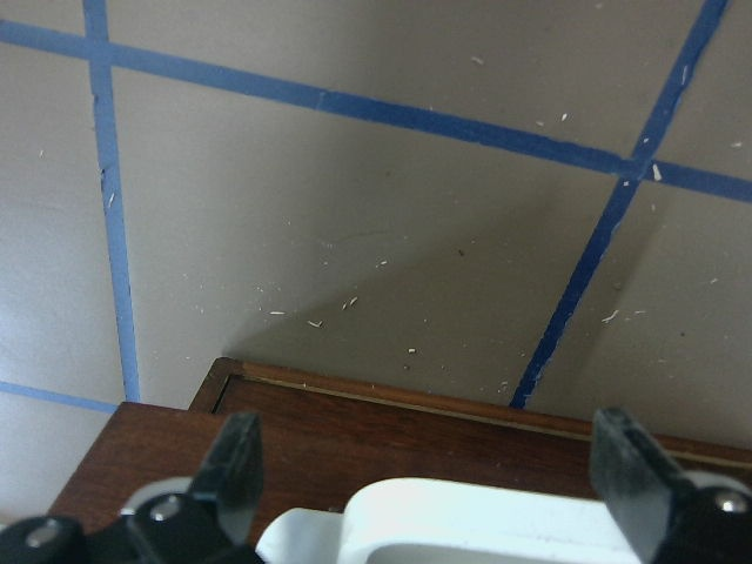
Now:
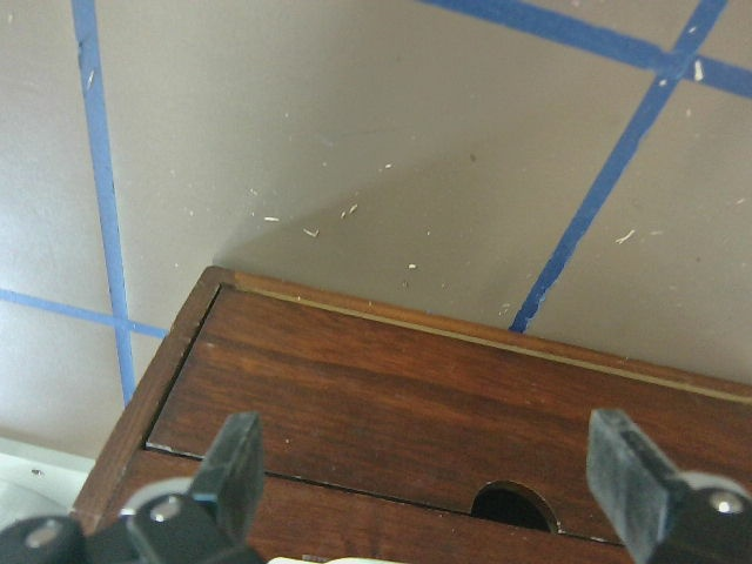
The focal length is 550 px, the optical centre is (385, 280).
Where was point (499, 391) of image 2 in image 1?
[501, 470]
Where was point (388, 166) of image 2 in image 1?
[383, 262]
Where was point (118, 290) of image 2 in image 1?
[132, 383]
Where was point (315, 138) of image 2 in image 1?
[315, 241]
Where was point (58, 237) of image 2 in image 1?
[77, 337]
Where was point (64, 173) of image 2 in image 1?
[84, 279]
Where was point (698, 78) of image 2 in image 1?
[657, 178]
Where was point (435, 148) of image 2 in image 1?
[426, 246]
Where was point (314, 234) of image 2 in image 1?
[317, 325]
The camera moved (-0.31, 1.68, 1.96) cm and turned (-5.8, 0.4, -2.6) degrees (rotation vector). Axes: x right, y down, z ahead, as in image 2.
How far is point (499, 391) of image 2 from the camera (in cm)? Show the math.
Same point in image 1: (501, 470)
Lens distortion: small
With the camera's turn undone = (501, 470) rotated by (5.8, -0.4, 2.6) degrees = (486, 414)
Disparity in y = 414 - 391 = 23 px
Pixels from centre = 414 - 280 = 134 px
Depth = (focal length * move down - pixels from centre * move ahead) / disparity = (550 * 1.68 - 134 * 1.96) / 23 = (924 - 262.64) / 23 = 661.36 / 23 = 28.8 cm
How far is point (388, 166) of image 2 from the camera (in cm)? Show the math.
Same point in image 1: (383, 262)
Lens distortion: small
With the camera's turn undone = (383, 262) rotated by (5.8, -0.4, 2.6) degrees = (381, 206)
Disparity in y = 206 - 166 = 40 px
Pixels from centre = 206 - 280 = -74 px
Depth = (focal length * move down - pixels from centre * move ahead) / disparity = (550 * 1.68 - (-74) * 1.96) / 40 = (924 - (-145.04)) / 40 = 1069.04 / 40 = 26.7 cm
